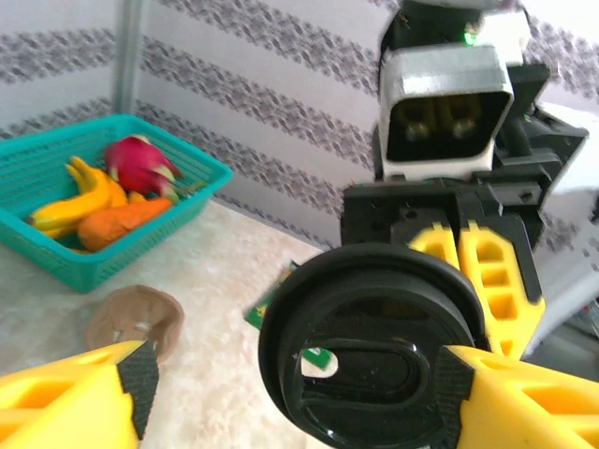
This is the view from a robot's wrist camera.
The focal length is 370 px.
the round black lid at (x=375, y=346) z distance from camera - 13.1 cm
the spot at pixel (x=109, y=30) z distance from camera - 68.0 cm
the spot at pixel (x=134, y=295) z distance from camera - 47.8 cm
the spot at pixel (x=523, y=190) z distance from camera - 17.9 cm
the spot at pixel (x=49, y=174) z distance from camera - 59.9 cm
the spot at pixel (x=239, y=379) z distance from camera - 48.2 cm
